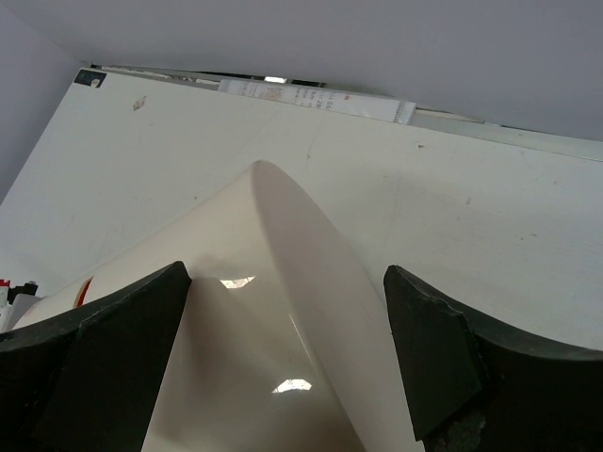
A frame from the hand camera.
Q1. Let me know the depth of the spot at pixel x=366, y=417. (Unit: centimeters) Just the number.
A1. 13.2

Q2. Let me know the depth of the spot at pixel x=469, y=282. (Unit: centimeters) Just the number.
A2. 33.4

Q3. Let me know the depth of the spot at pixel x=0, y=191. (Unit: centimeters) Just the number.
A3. 78.7

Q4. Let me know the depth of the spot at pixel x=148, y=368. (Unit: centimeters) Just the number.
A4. 11.1

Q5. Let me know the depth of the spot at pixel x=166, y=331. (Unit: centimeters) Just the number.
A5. 12.6

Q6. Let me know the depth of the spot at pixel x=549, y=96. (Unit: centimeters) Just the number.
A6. 33.1

